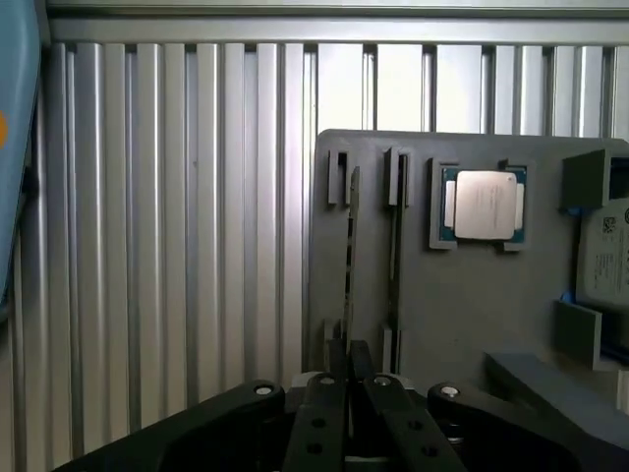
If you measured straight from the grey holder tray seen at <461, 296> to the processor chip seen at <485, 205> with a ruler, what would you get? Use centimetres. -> 6.1 cm.
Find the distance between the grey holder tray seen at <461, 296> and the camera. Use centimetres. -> 25.3 cm.
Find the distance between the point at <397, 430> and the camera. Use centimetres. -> 8.1 cm.
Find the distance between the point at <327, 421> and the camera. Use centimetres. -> 8.6 cm.
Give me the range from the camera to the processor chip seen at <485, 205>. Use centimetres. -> 23.8 cm.
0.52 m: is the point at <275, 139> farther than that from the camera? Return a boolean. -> False
